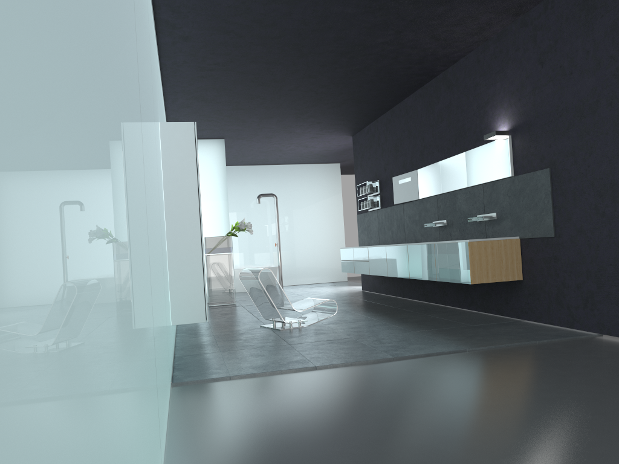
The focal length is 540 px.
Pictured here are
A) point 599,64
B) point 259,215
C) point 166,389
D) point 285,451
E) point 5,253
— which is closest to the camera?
point 5,253

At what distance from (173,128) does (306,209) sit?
434 inches

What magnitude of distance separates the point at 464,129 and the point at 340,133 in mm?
4982

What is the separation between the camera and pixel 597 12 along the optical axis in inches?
213

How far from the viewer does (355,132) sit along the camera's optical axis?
12.7 meters

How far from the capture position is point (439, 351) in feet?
17.4

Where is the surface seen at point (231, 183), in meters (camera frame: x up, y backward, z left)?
(1.81, -16.27, 2.38)

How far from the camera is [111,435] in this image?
3.61ft

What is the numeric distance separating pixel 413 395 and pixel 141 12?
10.5 feet

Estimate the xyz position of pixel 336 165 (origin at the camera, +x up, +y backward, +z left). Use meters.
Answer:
(2.50, -17.05, -0.86)

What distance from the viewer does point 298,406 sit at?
3803 mm

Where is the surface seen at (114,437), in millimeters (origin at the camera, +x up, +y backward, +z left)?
(-414, -1142, 416)

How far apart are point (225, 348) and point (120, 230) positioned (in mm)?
4887

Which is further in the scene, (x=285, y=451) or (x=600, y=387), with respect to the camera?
(x=600, y=387)

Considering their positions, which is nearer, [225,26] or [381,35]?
[225,26]

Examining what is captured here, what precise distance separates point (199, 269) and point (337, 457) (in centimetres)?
345

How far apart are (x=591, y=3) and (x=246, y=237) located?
12077mm

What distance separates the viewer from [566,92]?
591 cm

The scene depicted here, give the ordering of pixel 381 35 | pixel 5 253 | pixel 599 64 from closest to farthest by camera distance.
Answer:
pixel 5 253, pixel 599 64, pixel 381 35

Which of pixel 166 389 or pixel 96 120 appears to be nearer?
pixel 96 120

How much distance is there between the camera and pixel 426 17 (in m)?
6.44

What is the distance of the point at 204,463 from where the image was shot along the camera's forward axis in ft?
9.38

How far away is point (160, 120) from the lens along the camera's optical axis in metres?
6.45
